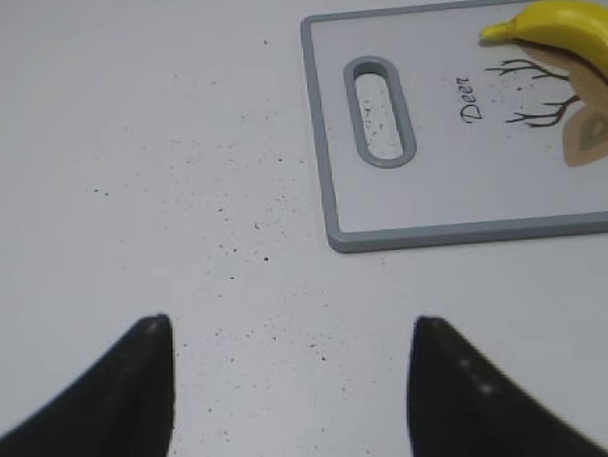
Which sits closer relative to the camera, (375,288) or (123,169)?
(375,288)

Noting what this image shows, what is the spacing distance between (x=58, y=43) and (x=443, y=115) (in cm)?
32.1

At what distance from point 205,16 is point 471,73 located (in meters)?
0.226

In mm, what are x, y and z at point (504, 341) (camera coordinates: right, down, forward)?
(109, 61, 360)

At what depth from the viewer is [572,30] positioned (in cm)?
46.1

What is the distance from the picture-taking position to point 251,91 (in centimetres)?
48.2

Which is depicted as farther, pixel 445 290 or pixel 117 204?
pixel 117 204

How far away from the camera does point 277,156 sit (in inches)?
17.43

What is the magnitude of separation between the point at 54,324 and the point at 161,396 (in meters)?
0.293

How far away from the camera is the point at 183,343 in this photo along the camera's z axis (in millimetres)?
364

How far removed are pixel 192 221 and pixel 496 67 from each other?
254 mm

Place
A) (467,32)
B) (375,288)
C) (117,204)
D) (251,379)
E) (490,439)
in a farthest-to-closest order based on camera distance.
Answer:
(467,32) > (117,204) > (375,288) > (251,379) > (490,439)

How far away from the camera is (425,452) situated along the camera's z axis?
11.0cm

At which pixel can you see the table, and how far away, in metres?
(55, 161), 0.447 metres

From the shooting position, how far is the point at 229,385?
1.149 feet

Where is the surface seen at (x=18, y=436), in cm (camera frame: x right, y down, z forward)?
(-3.5, 2.5, 7.9)

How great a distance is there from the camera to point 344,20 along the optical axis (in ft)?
1.715

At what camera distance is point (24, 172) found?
1.453ft
